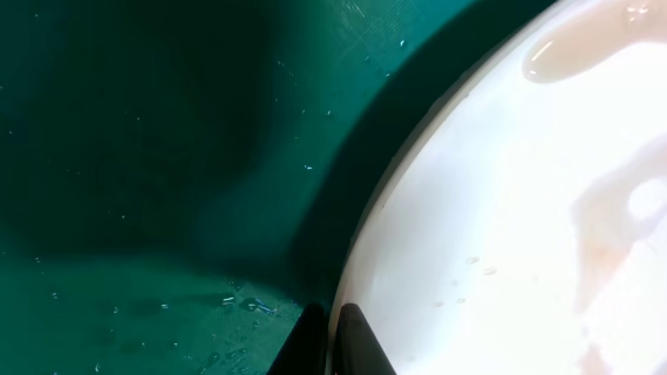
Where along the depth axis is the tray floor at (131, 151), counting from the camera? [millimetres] ~78 mm
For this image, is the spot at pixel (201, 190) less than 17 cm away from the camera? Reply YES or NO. YES
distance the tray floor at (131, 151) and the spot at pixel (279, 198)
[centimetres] ~3.3 cm
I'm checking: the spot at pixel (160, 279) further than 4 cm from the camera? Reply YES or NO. YES
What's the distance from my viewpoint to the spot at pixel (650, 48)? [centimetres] ~9.0 cm
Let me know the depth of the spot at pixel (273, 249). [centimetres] ~9.3 cm
